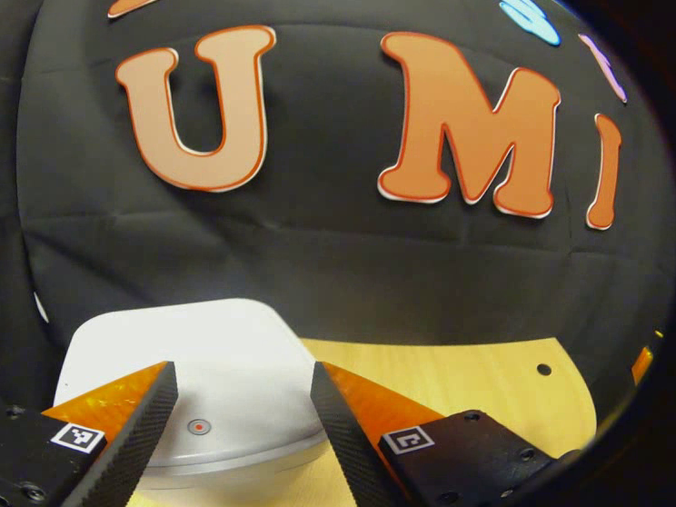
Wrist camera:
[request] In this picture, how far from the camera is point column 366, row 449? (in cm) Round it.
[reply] Point column 366, row 449 lies at roughly 8 centimetres from the camera.
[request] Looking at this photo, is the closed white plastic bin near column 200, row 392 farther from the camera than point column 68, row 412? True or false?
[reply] true
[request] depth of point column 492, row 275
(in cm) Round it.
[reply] The depth of point column 492, row 275 is 58 centimetres.
